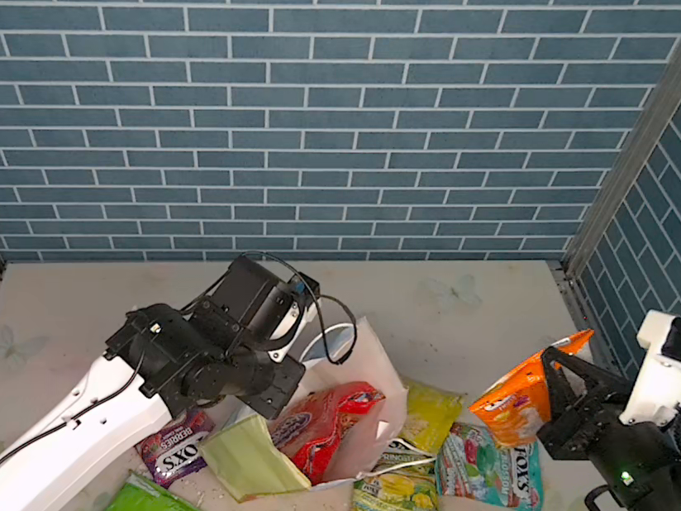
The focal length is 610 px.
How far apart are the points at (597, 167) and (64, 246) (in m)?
1.032
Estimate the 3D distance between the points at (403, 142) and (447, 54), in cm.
16.0
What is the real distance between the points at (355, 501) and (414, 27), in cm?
71.0
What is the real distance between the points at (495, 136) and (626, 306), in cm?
40.1
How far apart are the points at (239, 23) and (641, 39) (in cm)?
61.0
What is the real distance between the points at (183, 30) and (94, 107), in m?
0.201
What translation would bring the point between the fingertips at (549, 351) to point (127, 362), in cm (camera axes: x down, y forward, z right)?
0.3, -10.1, -37.4
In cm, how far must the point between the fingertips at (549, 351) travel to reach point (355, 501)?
43.2
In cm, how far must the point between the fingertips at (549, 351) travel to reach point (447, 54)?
56.9
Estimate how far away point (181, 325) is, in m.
0.494
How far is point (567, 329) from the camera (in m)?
1.158
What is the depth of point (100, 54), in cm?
93.7
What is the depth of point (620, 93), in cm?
98.7
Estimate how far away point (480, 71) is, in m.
0.957
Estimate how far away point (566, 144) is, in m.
1.067
